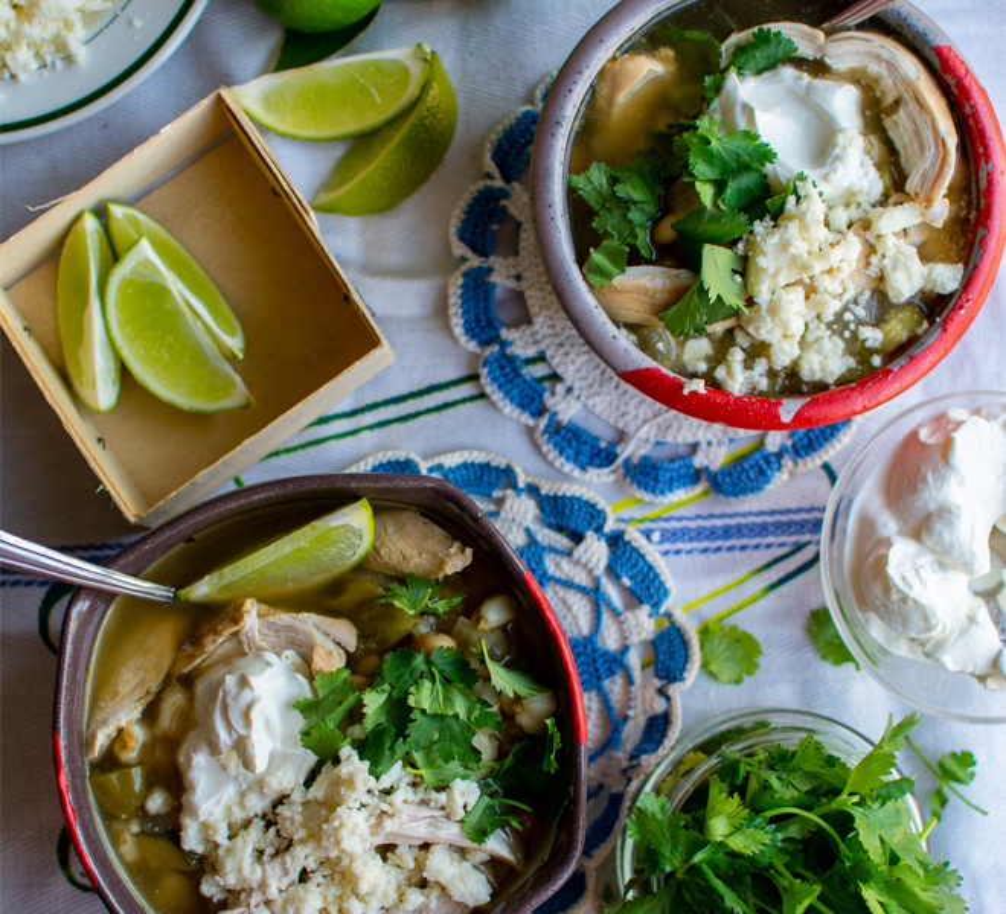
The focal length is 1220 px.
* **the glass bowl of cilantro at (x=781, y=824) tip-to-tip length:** 86 mm
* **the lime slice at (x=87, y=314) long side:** 61 mm
